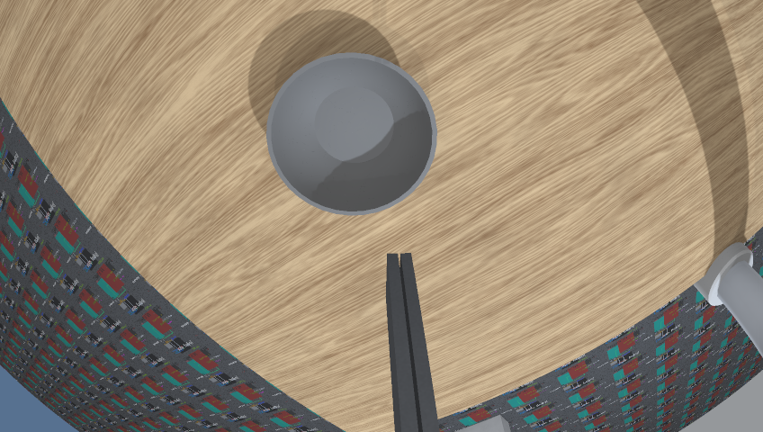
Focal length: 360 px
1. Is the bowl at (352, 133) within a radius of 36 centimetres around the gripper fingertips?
yep
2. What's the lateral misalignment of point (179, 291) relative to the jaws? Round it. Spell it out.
left by twenty centimetres
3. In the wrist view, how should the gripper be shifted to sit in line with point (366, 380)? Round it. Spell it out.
left by two centimetres / down by twenty-eight centimetres
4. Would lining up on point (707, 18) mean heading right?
yep
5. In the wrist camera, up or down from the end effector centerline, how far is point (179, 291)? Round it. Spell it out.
down by fifteen centimetres
